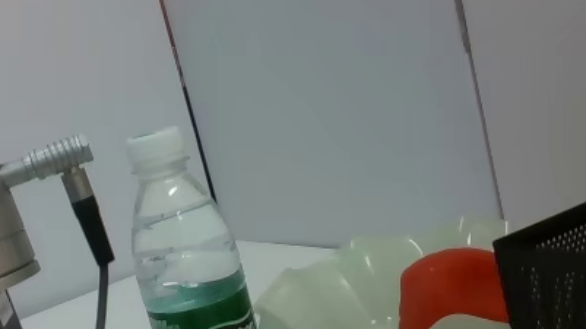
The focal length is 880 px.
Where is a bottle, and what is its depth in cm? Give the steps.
Position in the image: (196, 291)
Edges: (141, 299), (243, 272)
Span in the image = sqrt((243 - 141)^2 + (299 - 272)^2) = 106 px
Physical span: about 5.9 cm
Depth = focal length * physical span / span in the image = 880 * 5.9 / 106 = 49.0 cm
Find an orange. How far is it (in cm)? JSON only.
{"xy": [452, 291], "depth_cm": 47.3}
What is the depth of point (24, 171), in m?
0.323
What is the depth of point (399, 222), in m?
0.772
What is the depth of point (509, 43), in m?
0.619
